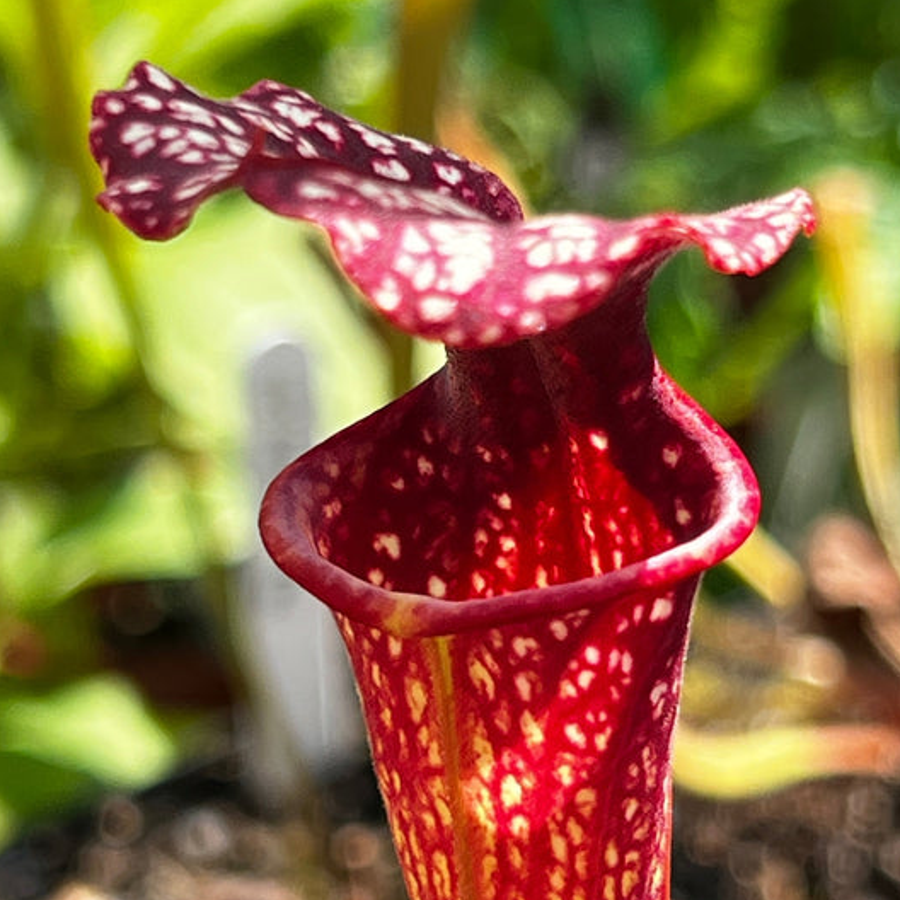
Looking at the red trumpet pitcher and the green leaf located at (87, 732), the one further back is the green leaf.
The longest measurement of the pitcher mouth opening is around 34 millimeters.
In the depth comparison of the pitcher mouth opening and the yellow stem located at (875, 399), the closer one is the pitcher mouth opening.
